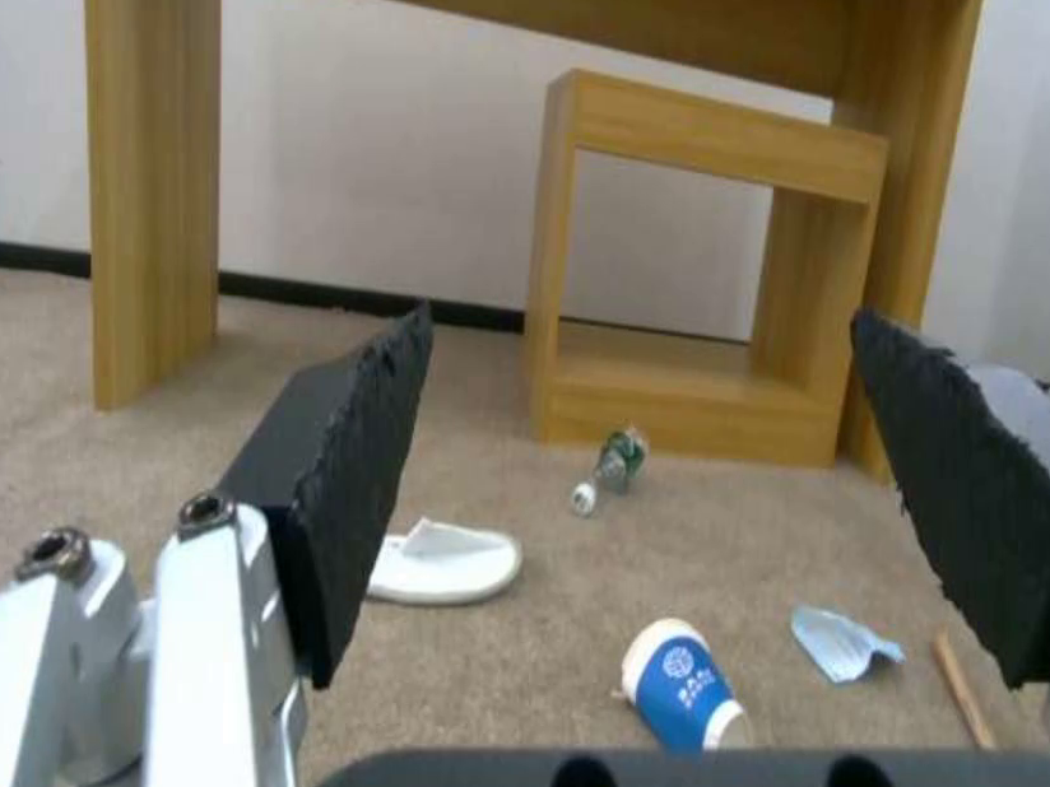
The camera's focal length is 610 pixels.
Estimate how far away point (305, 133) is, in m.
1.499
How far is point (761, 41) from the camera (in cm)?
133.9
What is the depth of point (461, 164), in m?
1.577
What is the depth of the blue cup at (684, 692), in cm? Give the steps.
Actual size ~ 7.9 cm
Opposite edges: (642, 716), (720, 673)
Size in pixels = sqrt((720 - 642)**2 + (716 - 673)**2) = 89 px
Distance from the camera = focal length * actual size / size in pixels = 610 * 7.9 / 89 = 54.1 cm
